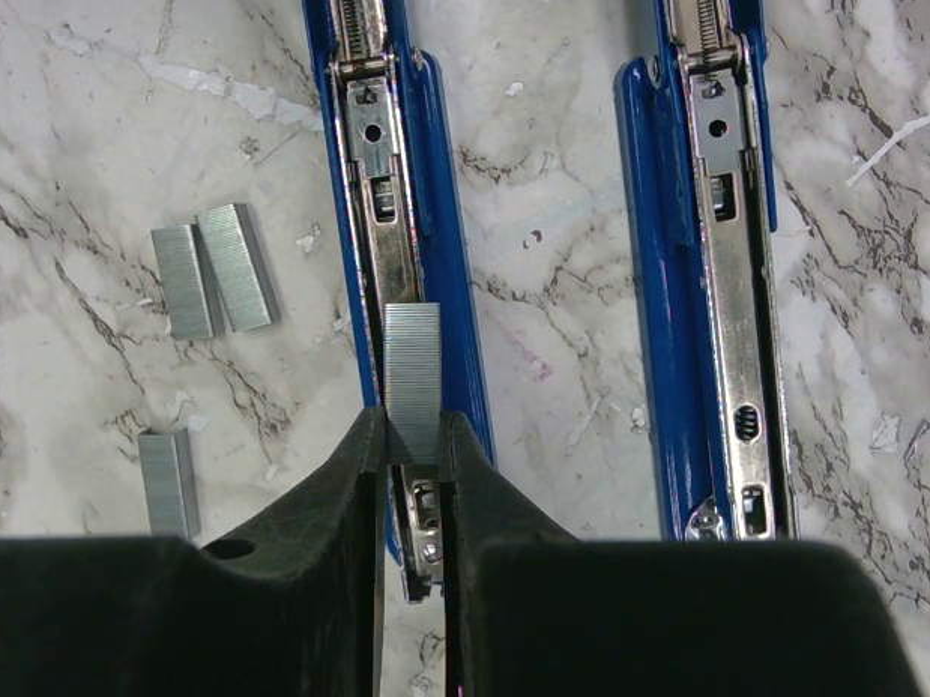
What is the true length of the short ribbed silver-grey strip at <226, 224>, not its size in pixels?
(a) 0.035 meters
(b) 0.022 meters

a

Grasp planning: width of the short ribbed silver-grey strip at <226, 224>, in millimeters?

14 millimeters

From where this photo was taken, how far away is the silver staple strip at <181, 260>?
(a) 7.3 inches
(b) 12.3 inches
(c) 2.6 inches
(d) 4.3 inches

a

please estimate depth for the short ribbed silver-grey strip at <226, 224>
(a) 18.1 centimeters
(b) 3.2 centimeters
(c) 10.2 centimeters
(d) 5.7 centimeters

a

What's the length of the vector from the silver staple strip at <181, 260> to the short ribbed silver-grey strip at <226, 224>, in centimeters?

1.7 centimeters

